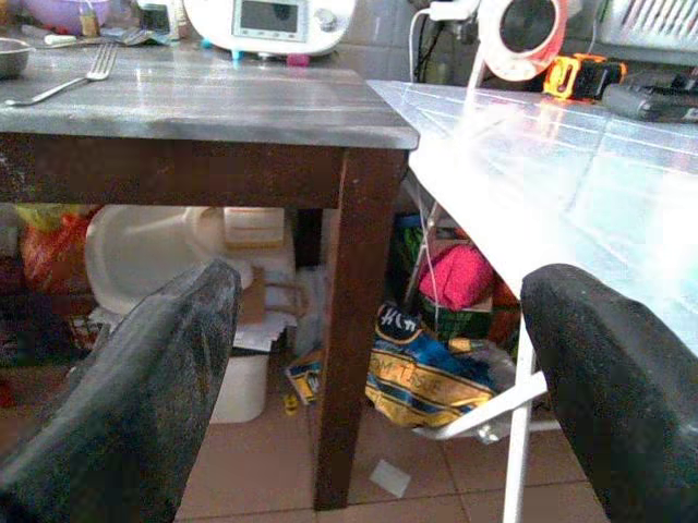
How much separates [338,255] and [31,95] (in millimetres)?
344

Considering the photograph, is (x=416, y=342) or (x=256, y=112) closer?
(x=256, y=112)

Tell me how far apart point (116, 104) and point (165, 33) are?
20.83 inches

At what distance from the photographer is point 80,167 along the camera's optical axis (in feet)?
1.345

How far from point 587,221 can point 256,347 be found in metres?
0.691

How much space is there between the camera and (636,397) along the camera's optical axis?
0.208ft

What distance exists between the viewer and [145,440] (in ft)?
0.200

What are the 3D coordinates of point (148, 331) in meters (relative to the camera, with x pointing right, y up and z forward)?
(-0.031, -0.012, 0.067)

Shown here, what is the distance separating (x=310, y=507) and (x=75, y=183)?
0.705 m

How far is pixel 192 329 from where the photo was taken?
7.4cm

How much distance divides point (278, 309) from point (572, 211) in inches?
27.54

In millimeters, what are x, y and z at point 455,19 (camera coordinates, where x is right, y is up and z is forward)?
(189, 423, 787)

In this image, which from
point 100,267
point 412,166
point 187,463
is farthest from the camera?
point 100,267

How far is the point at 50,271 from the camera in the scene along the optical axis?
96.6cm

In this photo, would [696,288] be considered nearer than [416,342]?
Yes

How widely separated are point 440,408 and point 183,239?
0.671m

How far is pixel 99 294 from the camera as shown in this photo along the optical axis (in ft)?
2.815

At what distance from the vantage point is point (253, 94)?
521mm

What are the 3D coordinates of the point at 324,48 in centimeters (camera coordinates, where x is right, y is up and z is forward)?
(-4.2, 34.6, 73.6)

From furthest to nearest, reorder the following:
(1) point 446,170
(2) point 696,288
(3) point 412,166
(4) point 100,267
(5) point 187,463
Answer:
1. (4) point 100,267
2. (3) point 412,166
3. (1) point 446,170
4. (2) point 696,288
5. (5) point 187,463

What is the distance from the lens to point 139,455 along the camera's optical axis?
0.060m

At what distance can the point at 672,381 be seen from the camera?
0.060m
